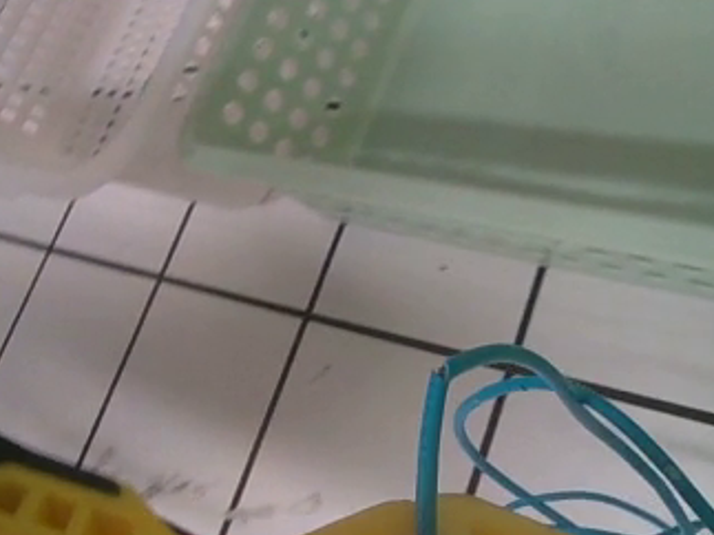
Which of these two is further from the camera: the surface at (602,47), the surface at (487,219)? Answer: The more distant is the surface at (602,47).
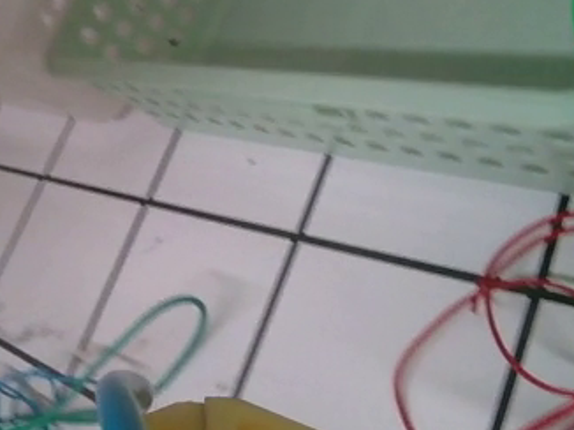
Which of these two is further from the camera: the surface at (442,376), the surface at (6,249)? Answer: The more distant is the surface at (6,249).
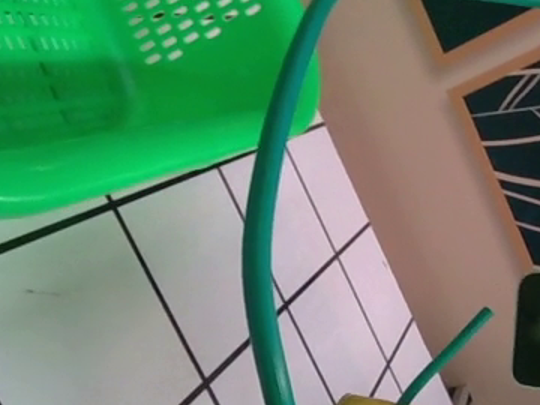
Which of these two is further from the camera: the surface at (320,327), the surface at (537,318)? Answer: The more distant is the surface at (320,327).
